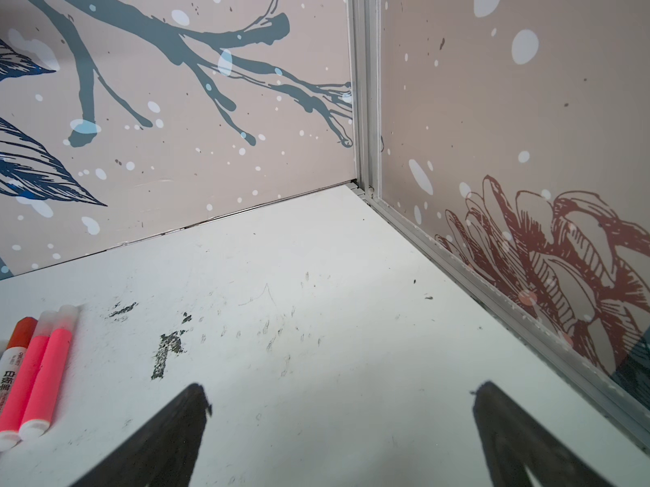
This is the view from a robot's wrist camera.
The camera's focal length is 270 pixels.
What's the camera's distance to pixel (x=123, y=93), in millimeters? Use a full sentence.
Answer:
From where the picture was taken, pixel (x=123, y=93) is about 380 mm away.
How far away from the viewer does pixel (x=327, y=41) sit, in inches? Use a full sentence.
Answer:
Pixel (x=327, y=41) lies at roughly 16.5 in from the camera.
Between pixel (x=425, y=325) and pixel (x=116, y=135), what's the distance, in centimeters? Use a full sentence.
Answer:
Pixel (x=116, y=135) lies at a distance from pixel (x=425, y=325) of about 46.1 cm.
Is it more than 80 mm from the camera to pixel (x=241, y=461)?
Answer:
yes
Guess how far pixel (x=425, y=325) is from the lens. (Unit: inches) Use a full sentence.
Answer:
Pixel (x=425, y=325) sits 9.8 in from the camera.
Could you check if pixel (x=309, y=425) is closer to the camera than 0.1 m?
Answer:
no
